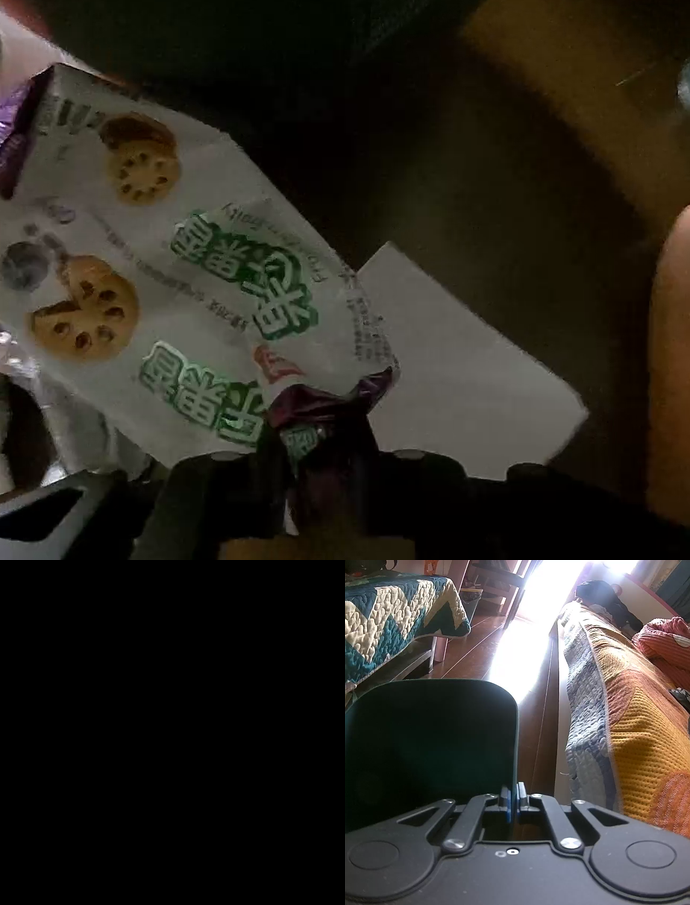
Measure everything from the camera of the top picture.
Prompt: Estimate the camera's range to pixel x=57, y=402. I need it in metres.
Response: That's 0.188 metres.

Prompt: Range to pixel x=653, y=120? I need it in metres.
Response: Estimated at 0.303 metres.

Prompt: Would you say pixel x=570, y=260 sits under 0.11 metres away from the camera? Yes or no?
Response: No

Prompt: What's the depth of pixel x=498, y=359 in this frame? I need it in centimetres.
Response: The depth is 25.4 centimetres.

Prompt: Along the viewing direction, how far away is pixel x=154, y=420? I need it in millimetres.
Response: Pixel x=154, y=420 sits about 129 millimetres away.

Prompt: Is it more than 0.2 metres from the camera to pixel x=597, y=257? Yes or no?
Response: Yes

